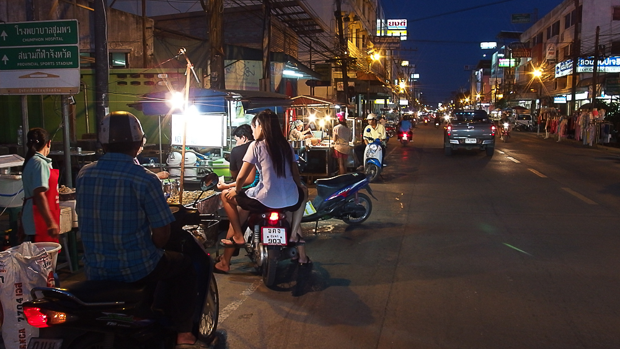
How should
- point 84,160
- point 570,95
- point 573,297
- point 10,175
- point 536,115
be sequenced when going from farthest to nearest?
point 536,115
point 570,95
point 84,160
point 10,175
point 573,297

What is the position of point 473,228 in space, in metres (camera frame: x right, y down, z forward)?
(2.62, 0.86, 8.57)

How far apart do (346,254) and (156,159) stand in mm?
6905

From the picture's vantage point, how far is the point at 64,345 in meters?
2.91

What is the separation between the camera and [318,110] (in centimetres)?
1945

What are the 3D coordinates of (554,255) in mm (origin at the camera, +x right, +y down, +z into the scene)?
(3187, 1050, 6980)

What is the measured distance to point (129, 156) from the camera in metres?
3.24

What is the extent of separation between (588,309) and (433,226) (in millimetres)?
3779

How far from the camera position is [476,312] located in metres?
4.98

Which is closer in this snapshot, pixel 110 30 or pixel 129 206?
pixel 129 206

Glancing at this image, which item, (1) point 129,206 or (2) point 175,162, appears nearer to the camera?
(1) point 129,206

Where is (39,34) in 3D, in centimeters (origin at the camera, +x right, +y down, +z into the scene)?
(-322, -167, 638)

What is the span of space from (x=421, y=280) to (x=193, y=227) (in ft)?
8.52

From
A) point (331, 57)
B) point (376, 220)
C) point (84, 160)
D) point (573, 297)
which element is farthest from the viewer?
point (331, 57)

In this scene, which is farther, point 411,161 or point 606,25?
point 606,25

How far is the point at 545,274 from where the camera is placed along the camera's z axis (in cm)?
614

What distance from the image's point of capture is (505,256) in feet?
22.7

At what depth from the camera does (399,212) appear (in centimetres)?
1003

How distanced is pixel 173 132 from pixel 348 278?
25.4 feet

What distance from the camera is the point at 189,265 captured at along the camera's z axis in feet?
11.6

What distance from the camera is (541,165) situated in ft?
60.1

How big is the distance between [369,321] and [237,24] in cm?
2261

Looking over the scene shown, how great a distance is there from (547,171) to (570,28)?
43.8 meters
